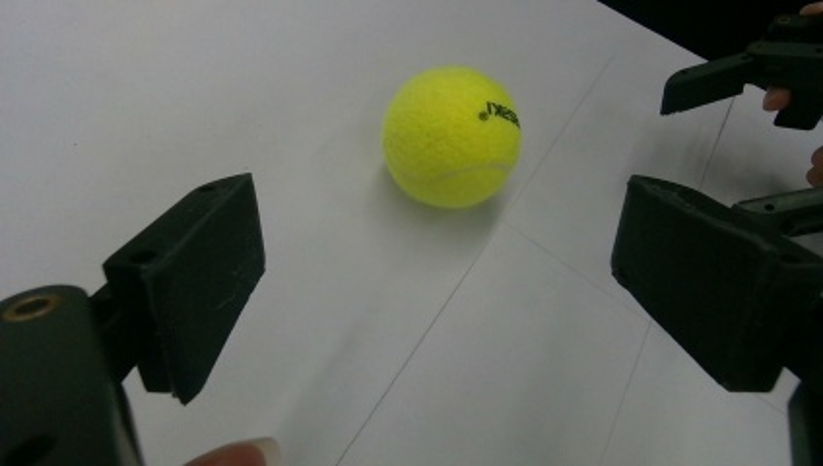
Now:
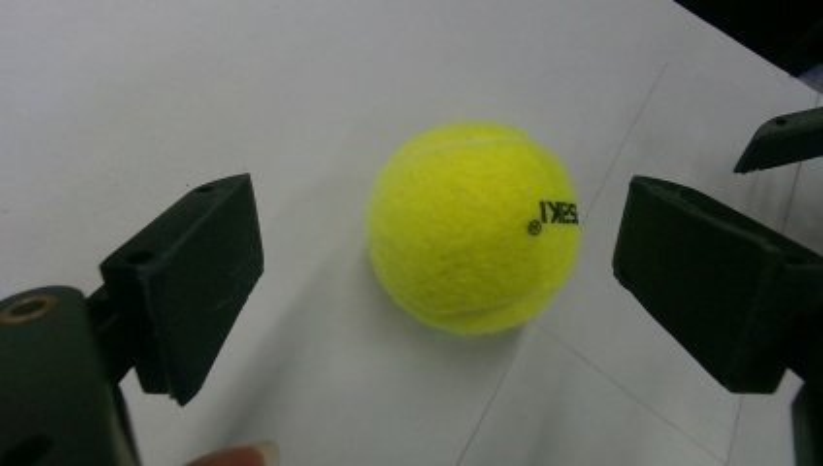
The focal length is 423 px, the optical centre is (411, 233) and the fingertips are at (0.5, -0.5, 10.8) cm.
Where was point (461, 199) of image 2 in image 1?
[438, 100]
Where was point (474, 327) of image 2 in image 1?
[452, 191]
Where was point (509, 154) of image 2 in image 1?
[469, 76]
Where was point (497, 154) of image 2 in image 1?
[461, 76]
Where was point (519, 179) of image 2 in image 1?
[474, 88]
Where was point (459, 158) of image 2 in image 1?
[437, 79]
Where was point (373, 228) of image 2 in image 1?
[386, 131]
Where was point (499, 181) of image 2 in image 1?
[462, 89]
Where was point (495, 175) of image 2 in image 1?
[459, 86]
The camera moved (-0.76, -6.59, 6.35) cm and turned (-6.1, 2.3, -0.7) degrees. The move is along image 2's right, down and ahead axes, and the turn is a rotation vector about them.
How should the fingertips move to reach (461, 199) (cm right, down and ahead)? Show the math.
In image 1: (438, 100)
Lens distortion: small
Corrected for the turn = (438, 100) rotated by (6.1, -2.3, 0.7) degrees = (424, 49)
Disparity in y = 49 - 199 = -150 px
Pixels from centre = 49 - 233 = -184 px
Depth = (focal length * move down - pixels from centre * move ahead) / disparity = (423 * (-6.59) - (-184) * 6.35) / (-150) = (-2787.57 - (-1168.4)) / (-150) = -1619.17 / (-150) = 10.8 cm
Right of the camera = (x - centre x) * depth / focal length = (461 - 411) * 10.8 / 423 = 1.3 cm
Down from the camera = (y - centre y) * depth / focal length = (199 - 233) * 10.8 / 423 = -0.9 cm
From the fingertips = (right, down, depth) - fingertips = (1.3, -0.9, 10.8) - (0.5, -0.5, 10.8) = (0.8, -0.4, 0.0) cm
Is that point where the fingertips would close? yes
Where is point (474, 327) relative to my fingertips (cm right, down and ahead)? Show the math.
In image 1: (452, 191)
Lens distortion: small
Corrected for the turn = (452, 191) rotated by (6.1, -2.3, 0.7) degrees = (436, 145)
Disparity in y = 145 - 327 = -182 px
Pixels from centre = 145 - 233 = -88 px
Depth = (focal length * move down - pixels from centre * move ahead) / disparity = (423 * (-6.59) - (-88) * 6.35) / (-182) = (-2787.57 - (-558.8)) / (-182) = -2228.77 / (-182) = 12.2 cm
Right of the camera = (x - centre x) * depth / focal length = (474 - 411) * 12.2 / 423 = 1.8 cm
Down from the camera = (y - centre y) * depth / focal length = (327 - 233) * 12.2 / 423 = 2.7 cm
From the fingertips = (right, down, depth) - fingertips = (1.8, 2.7, 12.2) - (0.5, -0.5, 10.8) = (1.3, 3.2, 1.4) cm
Is that point where the fingertips would close? no
